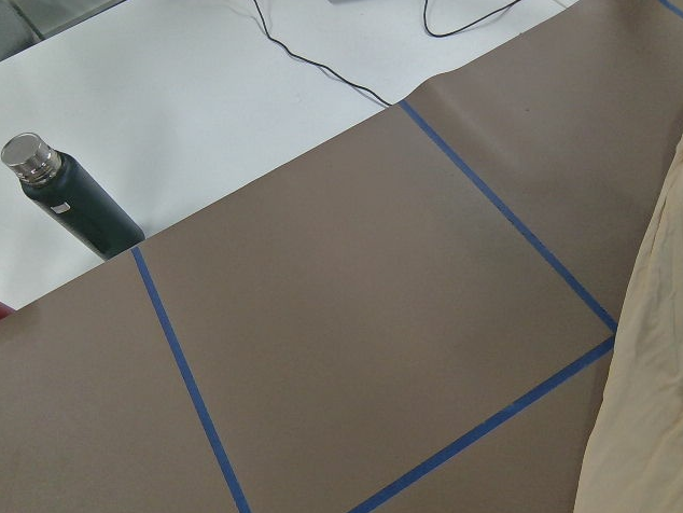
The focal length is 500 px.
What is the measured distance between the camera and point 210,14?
1003 millimetres

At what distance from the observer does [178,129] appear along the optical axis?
86.4 cm

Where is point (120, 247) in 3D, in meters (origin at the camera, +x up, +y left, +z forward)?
(0.013, 0.310, 0.703)

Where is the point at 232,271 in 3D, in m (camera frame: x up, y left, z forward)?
(-0.017, 0.130, 0.594)

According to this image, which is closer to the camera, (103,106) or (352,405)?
(352,405)

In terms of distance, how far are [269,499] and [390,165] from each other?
40.4 centimetres

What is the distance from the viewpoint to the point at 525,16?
0.880m

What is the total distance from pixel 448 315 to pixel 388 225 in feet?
0.429

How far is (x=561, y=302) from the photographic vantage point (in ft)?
1.715

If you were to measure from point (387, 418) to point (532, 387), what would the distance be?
145mm

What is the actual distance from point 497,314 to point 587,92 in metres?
0.337

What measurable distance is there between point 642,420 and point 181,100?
0.833m

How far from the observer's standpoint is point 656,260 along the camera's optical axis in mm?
523

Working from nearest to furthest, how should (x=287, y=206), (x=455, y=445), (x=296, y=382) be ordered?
(x=455, y=445) → (x=296, y=382) → (x=287, y=206)

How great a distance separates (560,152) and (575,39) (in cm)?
20.2

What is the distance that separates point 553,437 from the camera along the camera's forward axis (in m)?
0.464

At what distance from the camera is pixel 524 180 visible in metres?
0.598

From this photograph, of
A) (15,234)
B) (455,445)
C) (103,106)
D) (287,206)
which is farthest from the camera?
(103,106)

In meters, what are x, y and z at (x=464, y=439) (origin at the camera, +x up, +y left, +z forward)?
(-0.173, -0.117, 0.473)

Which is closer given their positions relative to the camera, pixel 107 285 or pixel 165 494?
pixel 165 494

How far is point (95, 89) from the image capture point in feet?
3.095

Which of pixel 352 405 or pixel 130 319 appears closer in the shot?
pixel 352 405

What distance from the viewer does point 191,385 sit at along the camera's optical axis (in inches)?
21.07
